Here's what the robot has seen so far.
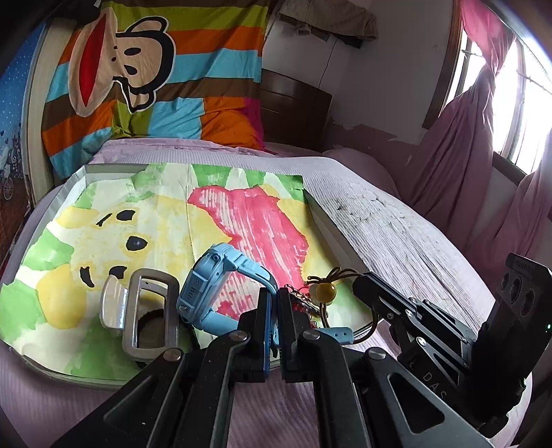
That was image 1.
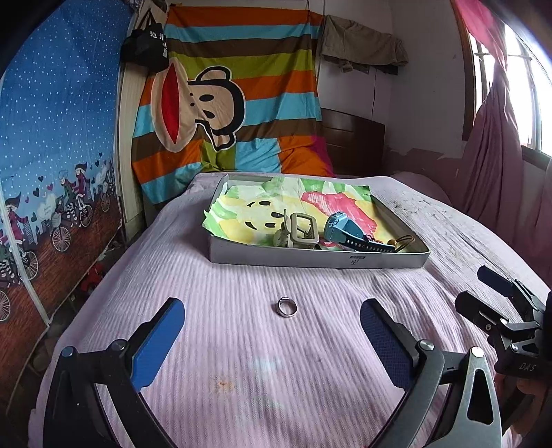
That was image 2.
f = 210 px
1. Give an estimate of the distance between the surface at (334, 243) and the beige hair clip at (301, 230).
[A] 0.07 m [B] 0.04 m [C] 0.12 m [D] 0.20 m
A
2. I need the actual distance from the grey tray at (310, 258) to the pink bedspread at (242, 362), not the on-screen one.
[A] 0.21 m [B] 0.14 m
B
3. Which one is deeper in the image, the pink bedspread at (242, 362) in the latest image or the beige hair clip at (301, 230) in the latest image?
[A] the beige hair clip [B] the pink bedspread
A
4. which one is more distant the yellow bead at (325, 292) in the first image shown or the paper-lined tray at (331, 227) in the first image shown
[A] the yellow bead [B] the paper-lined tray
B
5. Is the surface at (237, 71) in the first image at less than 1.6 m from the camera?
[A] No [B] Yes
B
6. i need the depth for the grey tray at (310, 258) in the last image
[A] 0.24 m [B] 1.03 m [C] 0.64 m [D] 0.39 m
A
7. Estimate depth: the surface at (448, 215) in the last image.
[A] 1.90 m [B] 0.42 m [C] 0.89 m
B
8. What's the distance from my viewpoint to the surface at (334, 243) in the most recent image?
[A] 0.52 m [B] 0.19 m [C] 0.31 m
C
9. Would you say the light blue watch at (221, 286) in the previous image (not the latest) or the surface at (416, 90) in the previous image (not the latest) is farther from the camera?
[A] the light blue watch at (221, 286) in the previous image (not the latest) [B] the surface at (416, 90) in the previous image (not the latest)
B
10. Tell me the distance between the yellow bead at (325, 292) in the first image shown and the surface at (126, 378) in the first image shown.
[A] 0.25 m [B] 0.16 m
B
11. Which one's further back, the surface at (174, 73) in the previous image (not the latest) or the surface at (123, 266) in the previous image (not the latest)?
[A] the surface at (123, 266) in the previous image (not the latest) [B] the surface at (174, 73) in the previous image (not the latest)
B
